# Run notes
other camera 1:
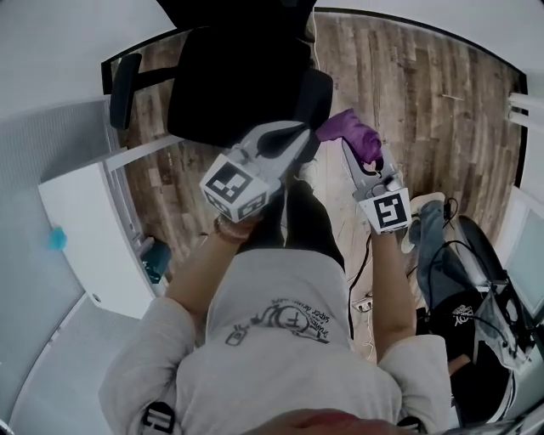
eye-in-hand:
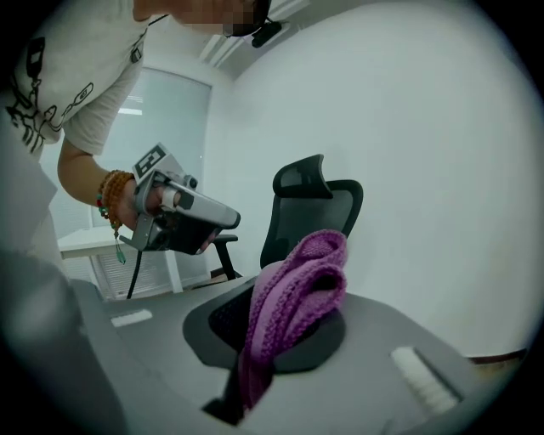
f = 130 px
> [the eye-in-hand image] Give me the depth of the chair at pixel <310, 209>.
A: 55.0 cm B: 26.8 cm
A
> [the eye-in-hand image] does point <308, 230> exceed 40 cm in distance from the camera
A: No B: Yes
B
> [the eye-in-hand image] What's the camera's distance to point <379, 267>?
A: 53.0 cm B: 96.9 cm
A
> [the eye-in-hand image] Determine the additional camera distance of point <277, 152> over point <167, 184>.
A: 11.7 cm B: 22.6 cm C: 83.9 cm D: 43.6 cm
C
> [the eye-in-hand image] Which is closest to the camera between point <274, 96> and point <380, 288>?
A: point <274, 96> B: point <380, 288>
B
